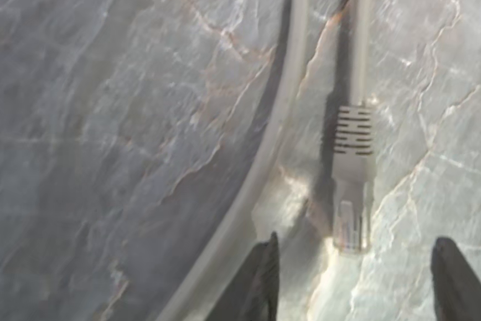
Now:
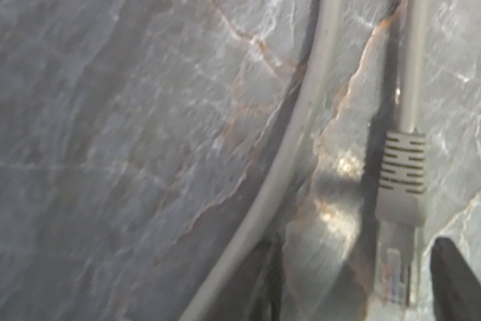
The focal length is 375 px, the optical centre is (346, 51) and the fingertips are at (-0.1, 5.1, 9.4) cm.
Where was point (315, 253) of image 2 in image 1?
[281, 211]
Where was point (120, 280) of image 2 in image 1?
[112, 237]
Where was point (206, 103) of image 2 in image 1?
[184, 86]
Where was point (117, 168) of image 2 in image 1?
[107, 141]
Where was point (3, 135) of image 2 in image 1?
[9, 114]
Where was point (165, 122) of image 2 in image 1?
[149, 101]
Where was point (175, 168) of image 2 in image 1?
[158, 141]
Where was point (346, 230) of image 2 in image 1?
[307, 190]
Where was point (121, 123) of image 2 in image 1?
[111, 103]
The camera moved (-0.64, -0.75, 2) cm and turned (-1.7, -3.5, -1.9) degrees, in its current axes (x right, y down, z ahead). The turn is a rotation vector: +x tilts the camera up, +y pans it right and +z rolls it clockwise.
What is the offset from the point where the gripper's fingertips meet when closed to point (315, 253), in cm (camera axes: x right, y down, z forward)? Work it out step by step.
Same point in image 1: (281, 211)
Lens distortion: small
Corrected for the turn = (281, 211) rotated by (1.7, 3.5, 1.9) degrees = (300, 195)
Disparity in y = 195 − 253 = -58 px
Pixels from centre = 195 − 51 = 144 px
Depth = (focal length × move down − pixels from centre × move ahead) / disparity = (375 × (-0.75) − 144 × 2) / (-58) = (-281.25 − 288) / (-58) = -569.25 / (-58) = 9.8 cm
Right of the camera ≈ -0.8 cm
Down from the camera ≈ 4.9 cm
From the fingertips = (right, down, depth) − fingertips = (-0.8, 4.9, 9.8) − (-0.1, 5.1, 9.4) = (-0.7, -0.2, 0.4) cm
Would closing now pinch that exact spot? yes
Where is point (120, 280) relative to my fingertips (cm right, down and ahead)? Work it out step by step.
Same point in image 1: (112, 237)
Lens distortion: small
Corrected for the turn = (112, 237) rotated by (1.7, 3.5, 1.9) degrees = (140, 210)
Disparity in y = 210 − 280 = -70 px
Pixels from centre = 210 − 51 = 159 px
Depth = (focal length × move down − pixels from centre × move ahead) / disparity = (375 × (-0.75) − 159 × 2) / (-70) = (-281.25 − 318) / (-70) = -599.25 / (-70) = 8.6 cm
Right of the camera ≈ -5.2 cm
Down from the camera ≈ 4.9 cm
From the fingertips = (right, down, depth) − fingertips = (-5.2, 4.9, 8.6) − (-0.1, 5.1, 9.4) = (-5.1, -0.2, -0.8) cm
Would closing now pinch that exact spot? no
